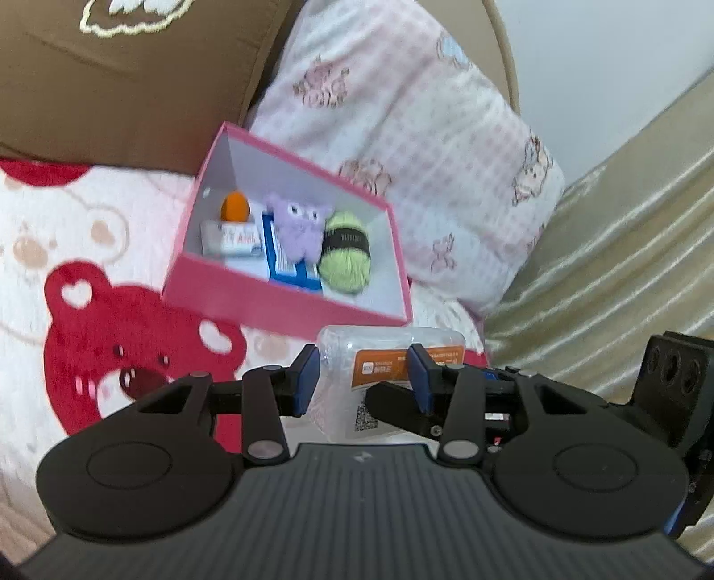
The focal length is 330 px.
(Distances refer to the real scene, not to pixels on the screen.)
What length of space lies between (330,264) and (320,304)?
0.412 ft

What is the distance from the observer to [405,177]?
524mm

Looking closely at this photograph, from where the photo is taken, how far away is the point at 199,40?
0.931 feet

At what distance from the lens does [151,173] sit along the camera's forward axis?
0.371m

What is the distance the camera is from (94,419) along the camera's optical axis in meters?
0.211

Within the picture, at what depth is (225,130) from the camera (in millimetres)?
366

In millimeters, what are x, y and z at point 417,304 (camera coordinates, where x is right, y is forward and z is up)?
(107, 620, -50)

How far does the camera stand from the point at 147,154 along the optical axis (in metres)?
0.347

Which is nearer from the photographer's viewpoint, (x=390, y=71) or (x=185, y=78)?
(x=185, y=78)

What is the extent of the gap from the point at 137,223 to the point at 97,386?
0.199 meters

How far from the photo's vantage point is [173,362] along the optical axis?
299 millimetres

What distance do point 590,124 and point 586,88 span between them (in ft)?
0.423

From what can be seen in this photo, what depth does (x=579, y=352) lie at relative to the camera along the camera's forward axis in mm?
758

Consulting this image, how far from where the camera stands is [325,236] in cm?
48.5

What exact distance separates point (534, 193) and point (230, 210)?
569mm

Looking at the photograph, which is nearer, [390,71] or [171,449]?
[171,449]

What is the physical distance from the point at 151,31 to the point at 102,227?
23.9cm

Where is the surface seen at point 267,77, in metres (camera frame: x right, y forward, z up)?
(-0.135, 0.412, 0.291)

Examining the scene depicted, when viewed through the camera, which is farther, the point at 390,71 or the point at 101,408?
the point at 390,71

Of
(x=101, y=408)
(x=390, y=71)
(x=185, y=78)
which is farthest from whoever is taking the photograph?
(x=390, y=71)

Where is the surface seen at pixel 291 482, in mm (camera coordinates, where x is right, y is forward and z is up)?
(-12, 52, -37)

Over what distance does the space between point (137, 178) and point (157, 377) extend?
25.7cm

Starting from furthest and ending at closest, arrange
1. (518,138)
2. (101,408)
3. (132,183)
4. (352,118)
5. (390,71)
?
(518,138) → (352,118) → (390,71) → (132,183) → (101,408)
